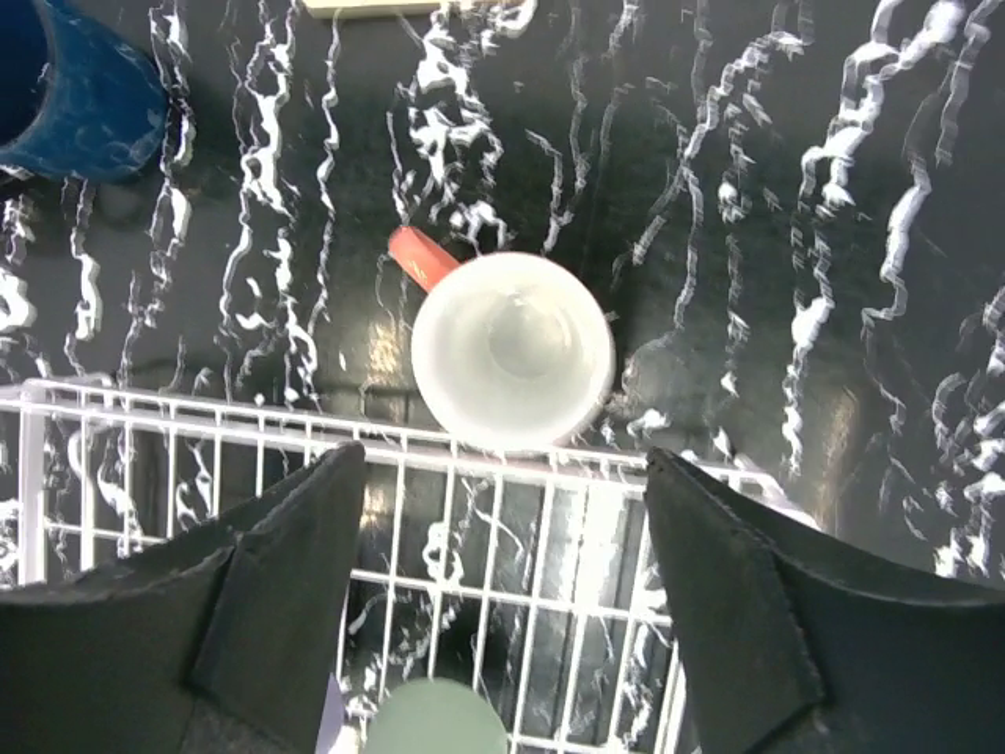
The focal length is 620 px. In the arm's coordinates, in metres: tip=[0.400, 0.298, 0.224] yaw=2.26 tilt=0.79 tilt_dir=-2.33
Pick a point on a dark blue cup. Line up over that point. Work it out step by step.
Dark blue cup: pixel (85, 101)
Going straight down, the gripper lands at: (539, 406)
Error right in the picture ≈ -0.220 m
Error up in the picture ≈ 0.145 m
Picture right, in the arm's axes = (cos(yaw), sin(yaw)) = (cos(2.26), sin(2.26)) = (-0.636, 0.772)
Picture up, in the arm's axes = (-sin(yaw), cos(yaw)) = (-0.772, -0.636)
Move = error right · picture right + error up · picture up = -0.220 · (-0.636, 0.772) + 0.145 · (-0.772, -0.636) = (0.028, -0.262) m
Goal = tip + move = (0.400, 0.298) + (0.028, -0.262) = (0.428, 0.036) m
Length of the move = √(0.028² + (-0.262)²) = 0.263 m
Already lined up (within 0.02 m)? 0.263 ≥ 0.02, so no
